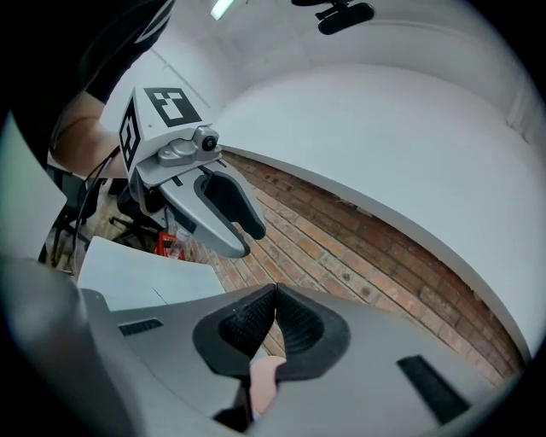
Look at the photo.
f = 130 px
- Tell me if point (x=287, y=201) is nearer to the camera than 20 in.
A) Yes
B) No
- B)
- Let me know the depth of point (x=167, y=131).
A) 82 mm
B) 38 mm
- A)
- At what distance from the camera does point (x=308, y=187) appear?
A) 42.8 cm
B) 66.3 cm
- B)
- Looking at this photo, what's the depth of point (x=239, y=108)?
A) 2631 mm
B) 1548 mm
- B)
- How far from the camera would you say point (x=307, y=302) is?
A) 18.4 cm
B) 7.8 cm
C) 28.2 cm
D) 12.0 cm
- B)
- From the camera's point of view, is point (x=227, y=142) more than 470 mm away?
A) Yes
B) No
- A)
